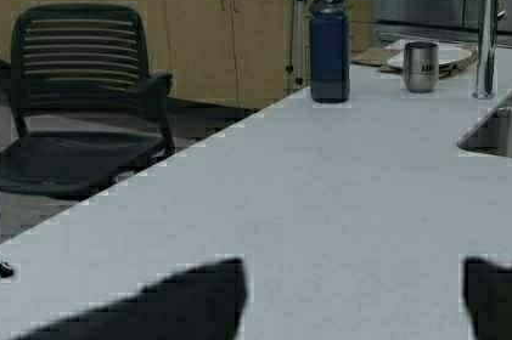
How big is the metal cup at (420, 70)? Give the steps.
True span: about 11.0 cm
Endpoints: (420, 41), (420, 92)
Apparent span = 92 - 41 = 51 px
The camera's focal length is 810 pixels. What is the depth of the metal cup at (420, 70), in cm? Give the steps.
Depth = focal length * true span / apparent span = 810 * 11.0 / 51 = 174.7 cm
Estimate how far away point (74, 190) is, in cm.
206.0
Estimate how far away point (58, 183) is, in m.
2.075
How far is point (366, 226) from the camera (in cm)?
116.8
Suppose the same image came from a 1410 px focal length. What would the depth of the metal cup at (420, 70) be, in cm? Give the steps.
Depth = focal length * true span / apparent span = 1410 * 11.0 / 51 = 304.1 cm
